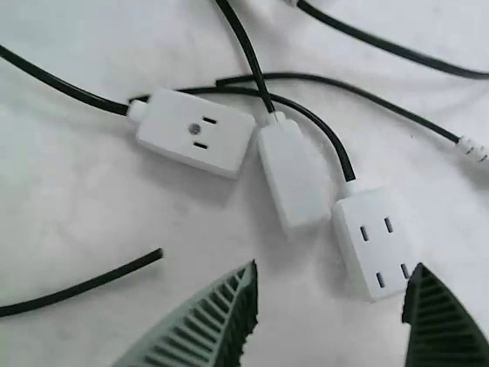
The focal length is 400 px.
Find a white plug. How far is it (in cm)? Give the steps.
Location: (288, 159)
Endpoints: (273, 113), (309, 229)
Size in pixels = √((309 − 273)² + (229 − 113)²) = 121 px
Real size ≈ 5.2 cm
Depth = focal length × real size / size in pixels = 400 × 5.2 / 121 = 17.2 cm
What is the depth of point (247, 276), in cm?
12.0
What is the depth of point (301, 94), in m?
0.177
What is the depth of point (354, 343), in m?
0.181
